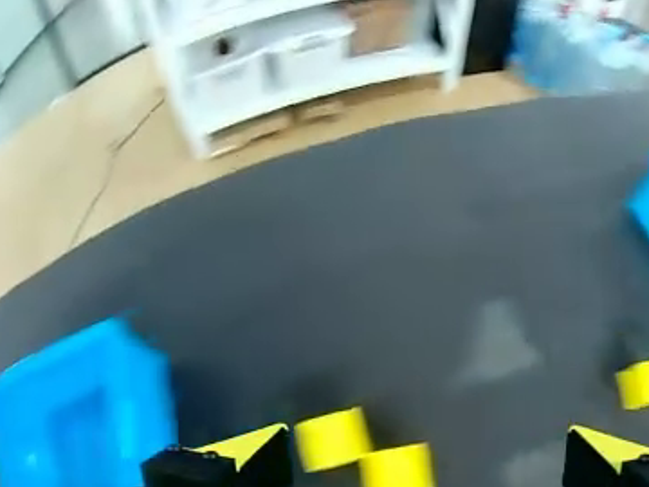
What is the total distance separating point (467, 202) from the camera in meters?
0.321

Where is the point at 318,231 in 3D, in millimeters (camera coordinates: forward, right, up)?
(325, -6, 10)

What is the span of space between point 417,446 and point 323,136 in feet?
4.540

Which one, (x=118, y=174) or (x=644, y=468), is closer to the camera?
(x=644, y=468)

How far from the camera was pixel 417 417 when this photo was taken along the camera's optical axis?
0.229 m

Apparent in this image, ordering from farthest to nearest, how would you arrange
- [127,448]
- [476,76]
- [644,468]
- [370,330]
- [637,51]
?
[476,76]
[637,51]
[370,330]
[127,448]
[644,468]

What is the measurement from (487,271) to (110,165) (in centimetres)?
180.6

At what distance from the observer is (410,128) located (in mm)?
382

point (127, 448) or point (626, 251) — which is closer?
point (127, 448)

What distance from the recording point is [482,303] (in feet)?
0.875

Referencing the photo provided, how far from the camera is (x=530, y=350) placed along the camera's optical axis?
23.9 cm

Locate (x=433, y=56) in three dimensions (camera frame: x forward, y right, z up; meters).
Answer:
(1.457, 0.415, 0.820)

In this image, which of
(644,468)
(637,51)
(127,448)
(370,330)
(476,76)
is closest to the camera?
(644,468)

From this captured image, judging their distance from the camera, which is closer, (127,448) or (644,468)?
(644,468)

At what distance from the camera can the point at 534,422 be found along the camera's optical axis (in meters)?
0.210

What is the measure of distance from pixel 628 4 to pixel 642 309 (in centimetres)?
267.3

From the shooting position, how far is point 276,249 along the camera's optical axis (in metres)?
0.321

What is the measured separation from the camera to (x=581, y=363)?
0.740 feet

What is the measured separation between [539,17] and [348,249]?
167.9 centimetres

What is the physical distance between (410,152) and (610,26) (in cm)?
170.3

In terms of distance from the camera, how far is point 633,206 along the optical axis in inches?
11.10

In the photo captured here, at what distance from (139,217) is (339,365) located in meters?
0.265

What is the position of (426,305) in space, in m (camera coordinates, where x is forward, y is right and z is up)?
(0.273, 0.076, -0.046)
